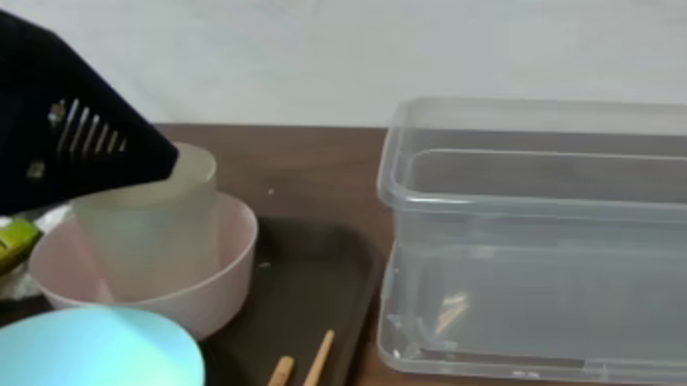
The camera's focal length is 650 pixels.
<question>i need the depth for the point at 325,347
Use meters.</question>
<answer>Around 0.340 meters</answer>
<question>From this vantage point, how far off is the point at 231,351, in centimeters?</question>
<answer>Around 35.1 centimeters</answer>
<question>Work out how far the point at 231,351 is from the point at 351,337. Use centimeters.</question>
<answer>Around 6.4 centimeters</answer>
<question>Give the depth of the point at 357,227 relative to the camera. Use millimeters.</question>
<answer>Around 459 millimeters</answer>
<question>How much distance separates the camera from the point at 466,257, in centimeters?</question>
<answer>Around 29.7 centimeters</answer>
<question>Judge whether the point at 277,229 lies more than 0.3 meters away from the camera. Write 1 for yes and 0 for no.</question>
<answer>1</answer>
